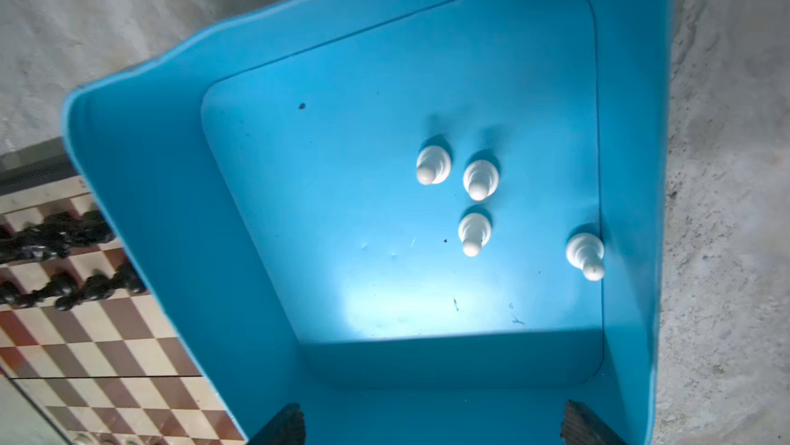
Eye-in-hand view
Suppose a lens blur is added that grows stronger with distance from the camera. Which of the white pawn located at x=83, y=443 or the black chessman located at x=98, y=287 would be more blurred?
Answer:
the white pawn
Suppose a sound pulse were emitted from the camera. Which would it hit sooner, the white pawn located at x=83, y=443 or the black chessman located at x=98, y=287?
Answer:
the black chessman
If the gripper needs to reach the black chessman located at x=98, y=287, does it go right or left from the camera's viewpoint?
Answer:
left
